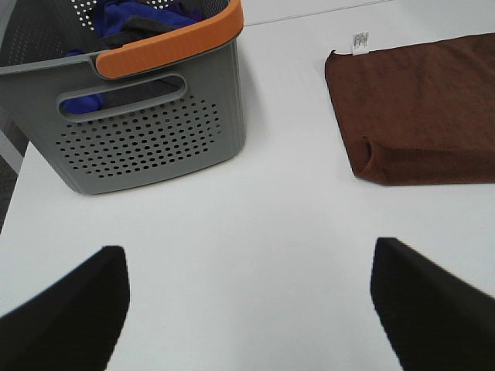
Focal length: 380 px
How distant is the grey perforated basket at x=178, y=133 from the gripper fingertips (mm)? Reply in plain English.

312mm away.

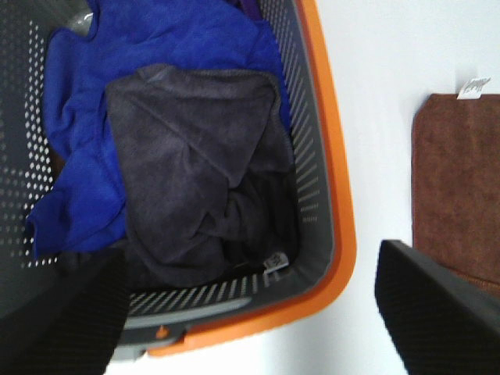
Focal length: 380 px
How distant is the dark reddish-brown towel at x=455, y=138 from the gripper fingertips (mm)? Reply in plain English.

407mm away.

